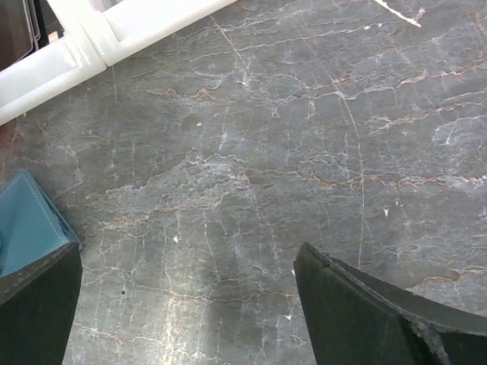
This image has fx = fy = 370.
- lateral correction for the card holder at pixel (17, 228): Left.
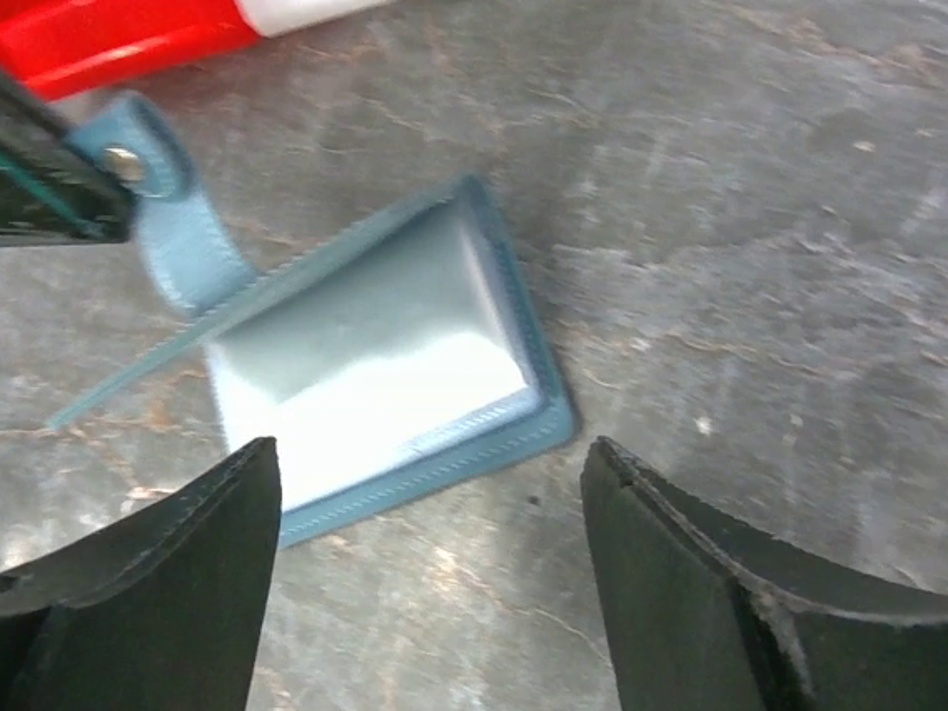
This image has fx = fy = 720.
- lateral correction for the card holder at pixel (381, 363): Left.
